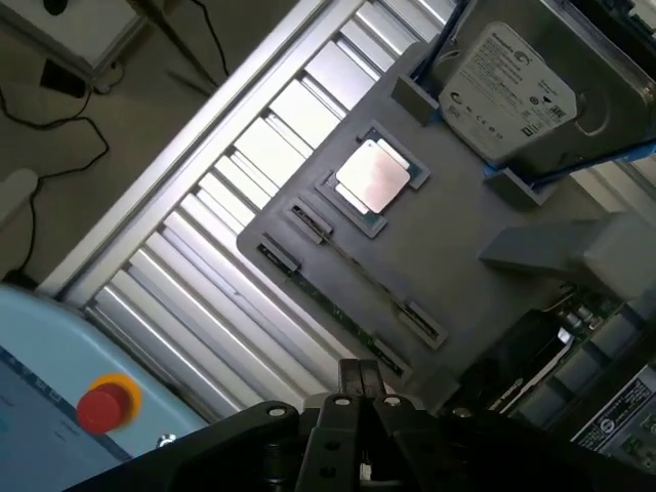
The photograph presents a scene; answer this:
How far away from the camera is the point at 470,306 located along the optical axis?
0.984 feet

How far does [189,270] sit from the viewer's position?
1.019 ft

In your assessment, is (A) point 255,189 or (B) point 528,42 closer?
(B) point 528,42

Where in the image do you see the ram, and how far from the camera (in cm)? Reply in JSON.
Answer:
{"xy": [335, 310], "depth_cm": 30.1}

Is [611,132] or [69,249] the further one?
[69,249]

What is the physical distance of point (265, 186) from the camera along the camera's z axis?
1.016ft

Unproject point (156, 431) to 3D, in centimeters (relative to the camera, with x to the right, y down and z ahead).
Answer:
(-11.6, 12.2, 27.1)

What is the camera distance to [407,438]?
8.9 centimetres

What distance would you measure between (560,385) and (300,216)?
0.237 m

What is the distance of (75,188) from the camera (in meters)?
1.163

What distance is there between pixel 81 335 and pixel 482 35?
0.984 feet

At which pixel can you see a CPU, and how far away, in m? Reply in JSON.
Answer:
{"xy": [374, 174], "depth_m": 0.285}

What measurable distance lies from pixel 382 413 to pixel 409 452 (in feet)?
0.071

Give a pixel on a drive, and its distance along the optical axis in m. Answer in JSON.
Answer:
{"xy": [507, 87], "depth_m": 0.209}

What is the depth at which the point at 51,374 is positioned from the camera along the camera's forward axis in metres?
0.269

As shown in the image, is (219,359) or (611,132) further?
(219,359)

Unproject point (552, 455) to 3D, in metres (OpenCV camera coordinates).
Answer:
(0.047, 0.042, 0.082)

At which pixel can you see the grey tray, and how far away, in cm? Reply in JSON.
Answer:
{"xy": [451, 205], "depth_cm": 29.9}

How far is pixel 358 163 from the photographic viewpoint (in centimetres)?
28.5

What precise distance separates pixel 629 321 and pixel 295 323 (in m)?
0.255

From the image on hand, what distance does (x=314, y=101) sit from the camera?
1.002 feet
